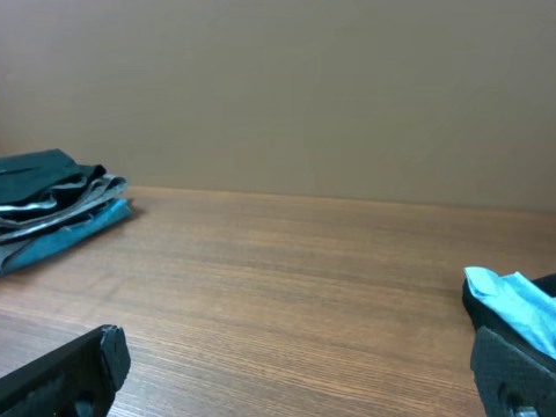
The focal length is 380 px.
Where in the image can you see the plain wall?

315,94

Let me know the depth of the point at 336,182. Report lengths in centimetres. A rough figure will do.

63

